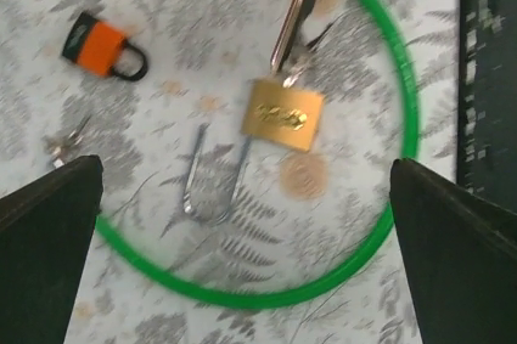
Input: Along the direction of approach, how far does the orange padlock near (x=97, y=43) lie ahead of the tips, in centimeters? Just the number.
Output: 23.4
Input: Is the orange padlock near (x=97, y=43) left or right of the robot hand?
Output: left
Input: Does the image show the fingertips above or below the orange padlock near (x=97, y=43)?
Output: below
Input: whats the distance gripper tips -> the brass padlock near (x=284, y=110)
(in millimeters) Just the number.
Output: 257
